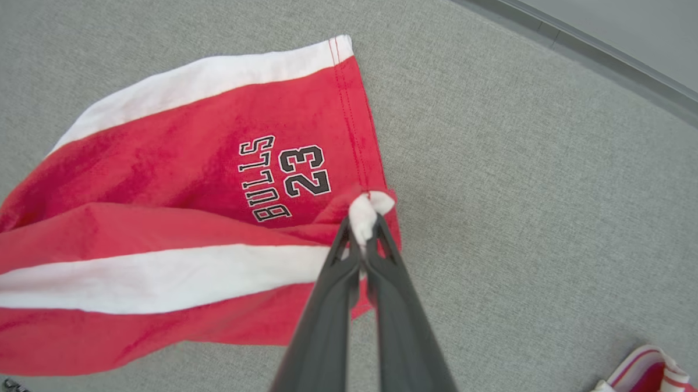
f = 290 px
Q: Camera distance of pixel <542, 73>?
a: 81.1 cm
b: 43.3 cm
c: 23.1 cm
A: c
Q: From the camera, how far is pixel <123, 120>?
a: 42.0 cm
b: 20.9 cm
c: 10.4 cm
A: b
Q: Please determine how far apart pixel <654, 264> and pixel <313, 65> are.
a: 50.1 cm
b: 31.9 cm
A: b
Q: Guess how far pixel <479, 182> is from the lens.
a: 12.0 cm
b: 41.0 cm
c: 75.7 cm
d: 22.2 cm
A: d
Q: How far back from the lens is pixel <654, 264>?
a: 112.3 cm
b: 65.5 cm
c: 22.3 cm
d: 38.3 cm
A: c
